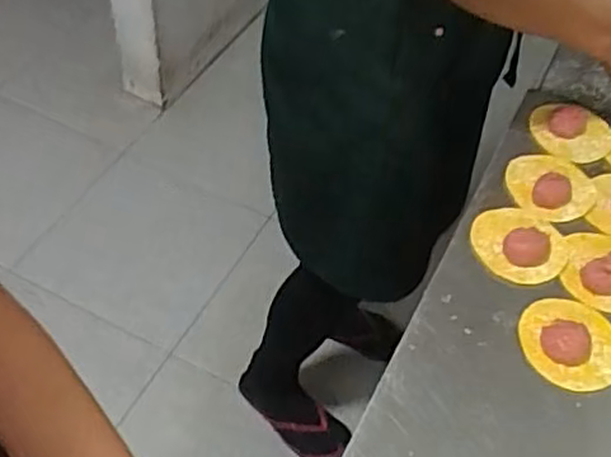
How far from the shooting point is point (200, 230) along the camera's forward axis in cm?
172.3

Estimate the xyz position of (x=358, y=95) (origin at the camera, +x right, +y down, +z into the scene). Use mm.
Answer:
(56, -140, 784)

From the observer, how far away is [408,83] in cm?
76.5

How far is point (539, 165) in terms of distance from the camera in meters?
0.697

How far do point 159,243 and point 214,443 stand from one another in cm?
57.1

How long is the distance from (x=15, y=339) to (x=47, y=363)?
1.9cm

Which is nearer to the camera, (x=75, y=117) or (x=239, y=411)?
(x=239, y=411)

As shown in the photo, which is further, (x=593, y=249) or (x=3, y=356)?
(x=593, y=249)

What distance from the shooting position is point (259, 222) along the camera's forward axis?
1.685 m

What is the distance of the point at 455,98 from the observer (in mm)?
789

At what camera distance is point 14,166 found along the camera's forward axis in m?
1.771

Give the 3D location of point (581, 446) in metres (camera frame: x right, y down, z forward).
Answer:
(0.202, 0.160, 0.536)

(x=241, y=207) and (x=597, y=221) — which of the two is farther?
(x=241, y=207)

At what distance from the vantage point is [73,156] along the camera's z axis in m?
1.786

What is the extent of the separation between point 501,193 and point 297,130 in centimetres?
27.2

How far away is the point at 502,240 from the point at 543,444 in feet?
0.589

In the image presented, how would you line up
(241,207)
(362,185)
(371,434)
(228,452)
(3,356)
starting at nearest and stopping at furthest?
(3,356) < (371,434) < (362,185) < (228,452) < (241,207)

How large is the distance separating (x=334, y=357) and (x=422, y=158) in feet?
2.218

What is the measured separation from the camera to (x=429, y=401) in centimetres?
55.5

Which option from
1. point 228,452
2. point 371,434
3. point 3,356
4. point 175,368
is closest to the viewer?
point 3,356

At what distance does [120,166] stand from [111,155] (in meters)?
0.035

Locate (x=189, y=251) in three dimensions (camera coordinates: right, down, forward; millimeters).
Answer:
(-263, 54, 1704)

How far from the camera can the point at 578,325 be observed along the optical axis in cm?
58.6
